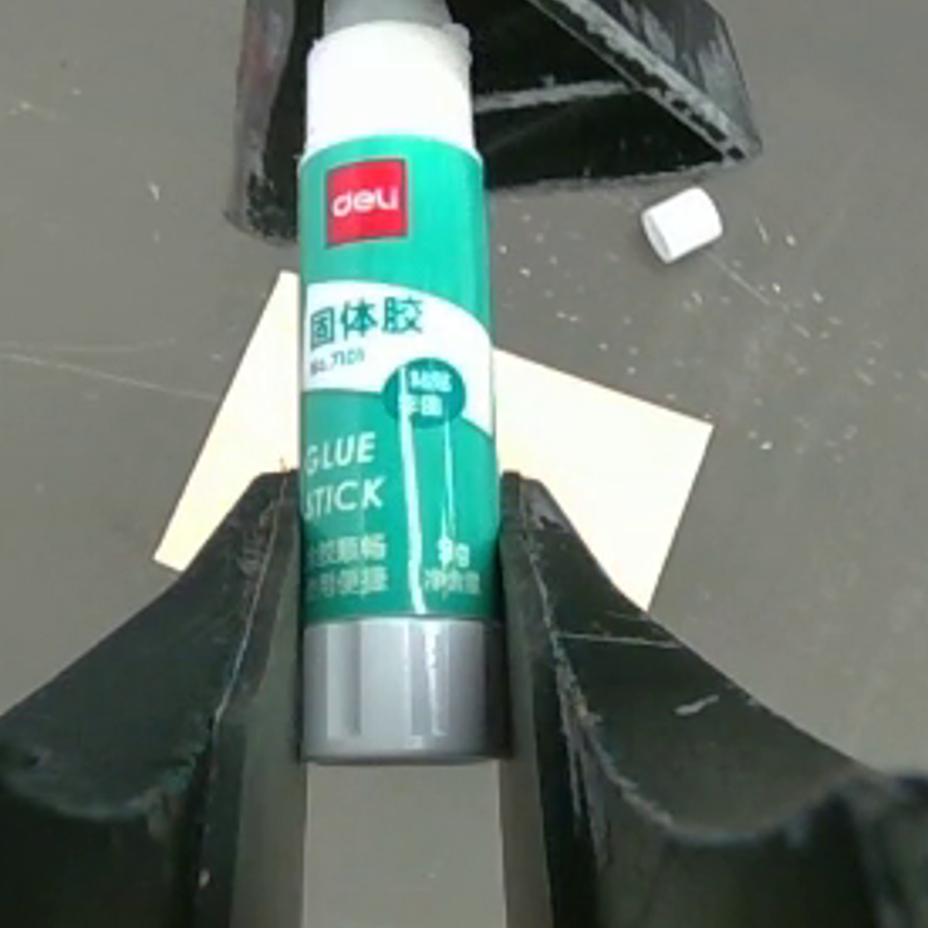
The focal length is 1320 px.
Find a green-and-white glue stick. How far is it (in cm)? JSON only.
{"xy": [399, 474], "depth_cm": 12.5}
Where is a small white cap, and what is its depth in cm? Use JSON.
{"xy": [686, 221], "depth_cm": 45.7}
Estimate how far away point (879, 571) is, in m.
0.431
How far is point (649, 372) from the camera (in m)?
0.458
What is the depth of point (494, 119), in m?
0.177
